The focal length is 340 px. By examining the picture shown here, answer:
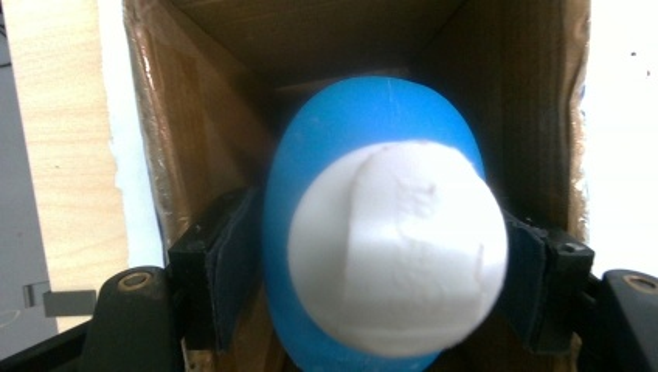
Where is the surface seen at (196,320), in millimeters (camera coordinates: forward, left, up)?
(68, 27, -27)

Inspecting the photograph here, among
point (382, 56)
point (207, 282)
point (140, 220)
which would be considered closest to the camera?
point (207, 282)

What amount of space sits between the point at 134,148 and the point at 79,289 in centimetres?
13.1

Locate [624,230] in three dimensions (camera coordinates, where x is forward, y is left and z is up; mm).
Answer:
(234, -207, -31)

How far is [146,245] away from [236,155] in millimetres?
175

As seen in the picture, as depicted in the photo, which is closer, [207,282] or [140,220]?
[207,282]

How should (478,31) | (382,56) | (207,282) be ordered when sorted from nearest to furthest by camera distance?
(207,282), (478,31), (382,56)

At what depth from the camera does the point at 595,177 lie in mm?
232

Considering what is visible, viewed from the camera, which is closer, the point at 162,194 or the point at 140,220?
the point at 162,194

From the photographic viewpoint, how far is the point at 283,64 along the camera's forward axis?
0.554ft

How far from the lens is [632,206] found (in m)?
0.233

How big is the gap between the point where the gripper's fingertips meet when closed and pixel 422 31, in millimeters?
85

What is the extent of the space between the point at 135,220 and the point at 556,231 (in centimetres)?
27.3

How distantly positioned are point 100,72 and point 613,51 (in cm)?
37.1

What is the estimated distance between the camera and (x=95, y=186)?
0.266 metres

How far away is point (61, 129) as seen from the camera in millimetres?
264

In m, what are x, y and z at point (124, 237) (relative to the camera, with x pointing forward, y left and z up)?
(0.268, 0.164, -0.041)

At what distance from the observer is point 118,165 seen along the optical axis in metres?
0.254

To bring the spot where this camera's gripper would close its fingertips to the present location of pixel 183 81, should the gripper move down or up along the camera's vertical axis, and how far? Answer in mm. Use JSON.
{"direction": "up", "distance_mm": 37}

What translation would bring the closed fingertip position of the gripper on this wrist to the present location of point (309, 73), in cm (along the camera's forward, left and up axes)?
(8.6, 2.1, 7.4)

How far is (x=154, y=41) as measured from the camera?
8.0cm

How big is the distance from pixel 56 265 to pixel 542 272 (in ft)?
1.119

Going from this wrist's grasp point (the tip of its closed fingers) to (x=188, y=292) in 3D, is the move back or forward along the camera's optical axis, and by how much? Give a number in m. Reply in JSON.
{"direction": "back", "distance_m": 0.047}

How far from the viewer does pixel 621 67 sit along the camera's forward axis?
226 mm

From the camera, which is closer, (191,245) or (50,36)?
(191,245)

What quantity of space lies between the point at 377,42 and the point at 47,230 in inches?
11.64

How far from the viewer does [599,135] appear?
0.754 feet
